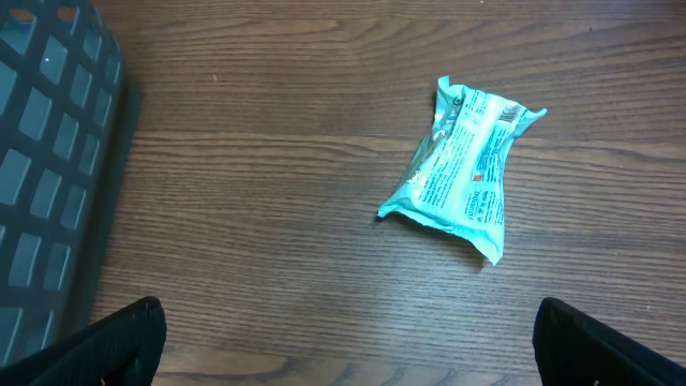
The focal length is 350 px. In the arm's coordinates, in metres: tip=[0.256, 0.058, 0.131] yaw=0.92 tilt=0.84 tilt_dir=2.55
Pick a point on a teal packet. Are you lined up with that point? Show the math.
Teal packet: at (448, 196)
Where the gripper would land if lowered straight down: (356, 327)
Error right in the picture ≈ 0.060 m
Error up in the picture ≈ 0.077 m
Picture right, in the arm's axes = (cos(yaw), sin(yaw)) = (cos(0.92), sin(0.92)) = (0.606, 0.796)
Picture up, in the arm's axes = (-sin(yaw), cos(yaw)) = (-0.796, 0.606)
Move = error right * picture right + error up * picture up = 0.060 * (0.606, 0.796) + 0.077 * (-0.796, 0.606) = (-0.025, 0.094) m
Goal = tip + move = (0.256, 0.058) + (-0.025, 0.094) = (0.231, 0.152) m
Distance to move = sqrt((-0.025)^2 + 0.094^2) = 0.097 m
Lined up (within 0.02 m)? 0.097 >= 0.02, so no
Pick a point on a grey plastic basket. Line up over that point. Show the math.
Grey plastic basket: at (70, 101)
Where the gripper would land if lowered straight down: (356, 327)
Error right in the picture ≈ -0.166 m
Error up in the picture ≈ 0.121 m
Picture right, in the arm's axes = (cos(yaw), sin(yaw)) = (cos(0.92), sin(0.92)) = (0.606, 0.796)
Picture up, in the arm's axes = (-sin(yaw), cos(yaw)) = (-0.796, 0.606)
Move = error right * picture right + error up * picture up = -0.166 * (0.606, 0.796) + 0.121 * (-0.796, 0.606) = (-0.197, -0.059) m
Goal = tip + move = (0.256, 0.058) + (-0.197, -0.059) = (0.059, -0.001) m
Distance to move = sqrt((-0.197)^2 + (-0.059)^2) = 0.206 m
Lined up already (within 0.02 m)? 0.206 >= 0.02, so no
